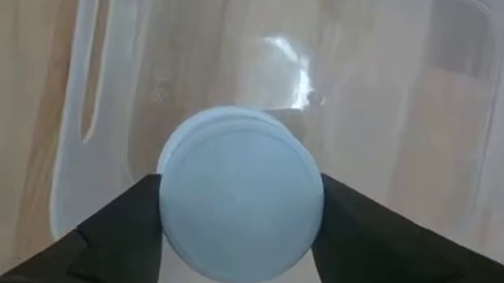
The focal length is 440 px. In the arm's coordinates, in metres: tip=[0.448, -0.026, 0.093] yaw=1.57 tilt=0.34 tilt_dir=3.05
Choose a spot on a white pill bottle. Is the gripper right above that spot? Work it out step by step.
White pill bottle: at (241, 194)
Going straight down, the gripper lands at: (234, 192)
Gap right in the image ≈ 0.000 m
Gap up in the image ≈ 0.002 m
Image right, in the arm's axes = (cos(yaw), sin(yaw)) = (cos(1.57), sin(1.57)) = (0.001, 1.000)
Image up, in the arm's axes = (-sin(yaw), cos(yaw)) = (-1.000, 0.001)
Move = gap right * image right + gap up * image up = 0.000 * (0.001, 1.000) + 0.002 * (-1.000, 0.001) = (-0.002, 0.000) m
Target = tip + move = (0.448, -0.026) + (-0.002, 0.000) = (0.446, -0.026) m
Distance to move = sqrt((-0.002)^2 + 0.000^2) = 0.002 m
Lined up (within 0.02 m)? 0.002 < 0.02, so yes
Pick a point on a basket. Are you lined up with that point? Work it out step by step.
Basket: at (302, 85)
Going straight down, the gripper lands at: (234, 192)
Gap right in the image ≈ 0.046 m
Gap up in the image ≈ 0.033 m
Image right, in the arm's axes = (cos(yaw), sin(yaw)) = (cos(1.57), sin(1.57)) = (0.001, 1.000)
Image up, in the arm's axes = (-sin(yaw), cos(yaw)) = (-1.000, 0.001)
Move = gap right * image right + gap up * image up = 0.046 * (0.001, 1.000) + 0.033 * (-1.000, 0.001) = (-0.033, 0.046) m
Target = tip + move = (0.448, -0.026) + (-0.033, 0.046) = (0.415, 0.020) m
Distance to move = sqrt((-0.033)^2 + 0.046^2) = 0.057 m
Lined up (within 0.02 m)? 0.057 >= 0.02, so no
